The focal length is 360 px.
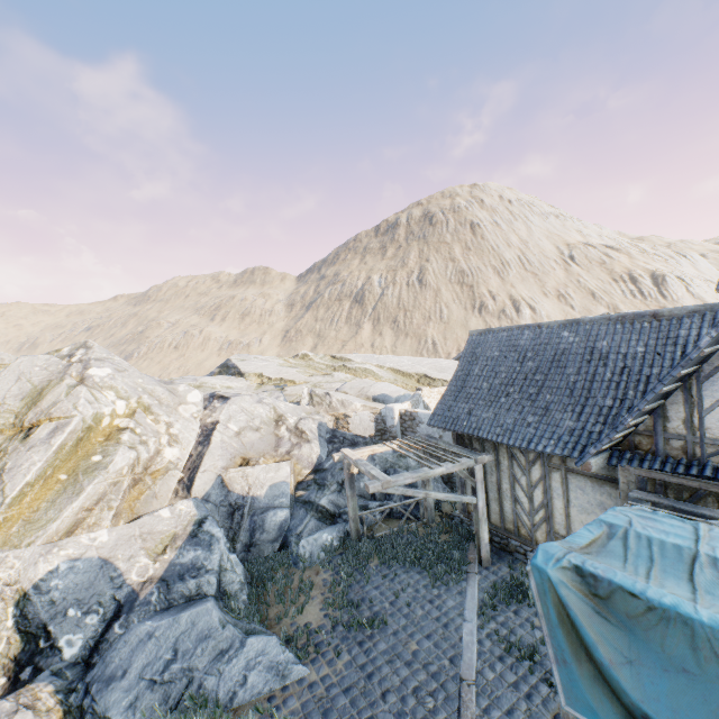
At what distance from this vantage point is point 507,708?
19.9 feet

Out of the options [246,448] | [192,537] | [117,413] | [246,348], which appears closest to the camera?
[192,537]

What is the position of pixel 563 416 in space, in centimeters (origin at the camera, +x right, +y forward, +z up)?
(502, 884, -140)

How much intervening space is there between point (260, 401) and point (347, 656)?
36.3 feet

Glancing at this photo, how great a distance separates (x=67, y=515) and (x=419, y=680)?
31.1ft

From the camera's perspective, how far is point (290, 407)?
57.6ft

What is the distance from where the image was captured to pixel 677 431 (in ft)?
21.8

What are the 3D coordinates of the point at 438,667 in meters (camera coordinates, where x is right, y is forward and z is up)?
(1.53, 6.94, -5.95)

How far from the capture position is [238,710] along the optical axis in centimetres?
650

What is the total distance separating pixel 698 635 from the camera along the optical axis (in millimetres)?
3742

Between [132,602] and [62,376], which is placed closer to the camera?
[132,602]

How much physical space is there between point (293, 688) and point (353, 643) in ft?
4.71

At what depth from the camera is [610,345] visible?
896cm

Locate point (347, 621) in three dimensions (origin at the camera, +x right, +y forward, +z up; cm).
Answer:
(-27, 833, -608)

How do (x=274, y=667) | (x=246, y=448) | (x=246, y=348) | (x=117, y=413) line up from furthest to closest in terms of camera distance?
(x=246, y=348)
(x=246, y=448)
(x=117, y=413)
(x=274, y=667)

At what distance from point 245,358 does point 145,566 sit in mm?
19594

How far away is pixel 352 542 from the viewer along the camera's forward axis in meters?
11.2

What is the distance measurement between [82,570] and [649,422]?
13.0m

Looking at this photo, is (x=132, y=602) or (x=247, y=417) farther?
(x=247, y=417)

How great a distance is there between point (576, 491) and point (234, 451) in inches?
455

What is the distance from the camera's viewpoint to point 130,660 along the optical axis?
718cm

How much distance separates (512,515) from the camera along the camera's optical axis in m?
10.2

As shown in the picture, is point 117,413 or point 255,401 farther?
point 255,401
